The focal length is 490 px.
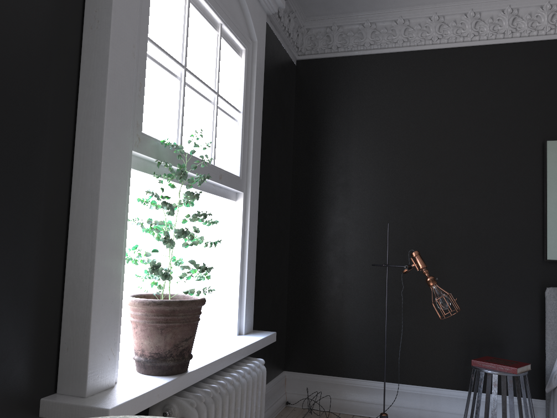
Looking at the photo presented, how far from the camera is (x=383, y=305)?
15.3 ft

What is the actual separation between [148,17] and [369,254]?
319 centimetres

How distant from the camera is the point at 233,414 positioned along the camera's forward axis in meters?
2.55

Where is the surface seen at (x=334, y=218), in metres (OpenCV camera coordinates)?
(0.56, 0.10, 4.89)

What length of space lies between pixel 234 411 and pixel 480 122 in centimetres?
348

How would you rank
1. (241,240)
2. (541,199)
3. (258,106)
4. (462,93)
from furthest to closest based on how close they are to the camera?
1. (462,93)
2. (541,199)
3. (258,106)
4. (241,240)

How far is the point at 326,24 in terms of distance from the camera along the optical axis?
503 cm

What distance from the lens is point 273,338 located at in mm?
3511

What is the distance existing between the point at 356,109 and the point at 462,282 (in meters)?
1.94

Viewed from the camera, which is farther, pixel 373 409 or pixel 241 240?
pixel 373 409

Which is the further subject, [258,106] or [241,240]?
[258,106]

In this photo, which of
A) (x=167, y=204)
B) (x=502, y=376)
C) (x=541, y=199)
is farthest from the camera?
(x=541, y=199)

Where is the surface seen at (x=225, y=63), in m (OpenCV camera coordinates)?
(-0.34, -0.93, 3.17)

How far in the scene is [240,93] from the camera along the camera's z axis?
344cm

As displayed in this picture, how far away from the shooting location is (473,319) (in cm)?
443

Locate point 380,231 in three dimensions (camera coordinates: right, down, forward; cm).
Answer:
(98, 21, 475)

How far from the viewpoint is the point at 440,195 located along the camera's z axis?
4621 mm

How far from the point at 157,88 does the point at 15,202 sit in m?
0.96

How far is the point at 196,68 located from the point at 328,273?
8.81 feet

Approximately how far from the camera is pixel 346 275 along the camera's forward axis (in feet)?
15.7

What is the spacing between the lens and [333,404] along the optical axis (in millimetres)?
4665

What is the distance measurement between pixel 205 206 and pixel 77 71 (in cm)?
175

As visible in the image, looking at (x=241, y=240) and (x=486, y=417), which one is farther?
(x=486, y=417)
